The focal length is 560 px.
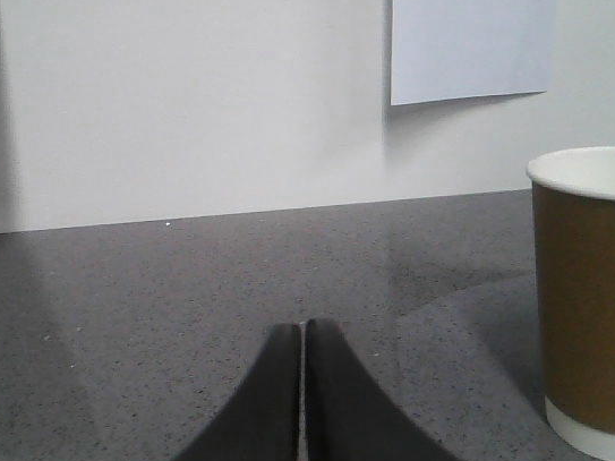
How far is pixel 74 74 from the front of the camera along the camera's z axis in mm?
595

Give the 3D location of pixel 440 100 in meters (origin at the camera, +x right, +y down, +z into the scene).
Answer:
(0.139, -0.137, 0.585)

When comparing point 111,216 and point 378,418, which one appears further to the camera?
point 111,216

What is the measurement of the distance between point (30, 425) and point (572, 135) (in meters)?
0.609

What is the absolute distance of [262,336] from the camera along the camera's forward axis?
0.380m

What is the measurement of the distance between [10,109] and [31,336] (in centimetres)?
31.6

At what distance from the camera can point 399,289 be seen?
1.439 ft

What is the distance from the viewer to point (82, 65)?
0.593 meters

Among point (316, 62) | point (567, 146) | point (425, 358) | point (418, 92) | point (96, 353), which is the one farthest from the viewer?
point (567, 146)

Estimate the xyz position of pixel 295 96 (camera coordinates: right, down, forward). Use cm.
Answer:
(-1.4, -15.0, 62.0)

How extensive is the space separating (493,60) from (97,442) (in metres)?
0.519

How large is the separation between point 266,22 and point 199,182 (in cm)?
19.4

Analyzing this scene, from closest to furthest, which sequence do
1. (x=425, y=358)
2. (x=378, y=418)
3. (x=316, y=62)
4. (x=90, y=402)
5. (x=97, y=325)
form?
(x=378, y=418)
(x=90, y=402)
(x=425, y=358)
(x=97, y=325)
(x=316, y=62)

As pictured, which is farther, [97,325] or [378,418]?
[97,325]

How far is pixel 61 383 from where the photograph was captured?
0.341 m

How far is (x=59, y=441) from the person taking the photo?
0.955ft

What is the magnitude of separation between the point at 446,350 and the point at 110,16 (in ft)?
1.567

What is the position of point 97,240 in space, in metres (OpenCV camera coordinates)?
(-0.224, 0.011, 0.596)

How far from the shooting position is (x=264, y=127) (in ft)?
2.062

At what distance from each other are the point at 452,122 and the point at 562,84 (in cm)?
12.6

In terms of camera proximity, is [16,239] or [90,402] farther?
[16,239]

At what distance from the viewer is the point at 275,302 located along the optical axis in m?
0.429

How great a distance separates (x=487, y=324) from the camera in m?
0.379
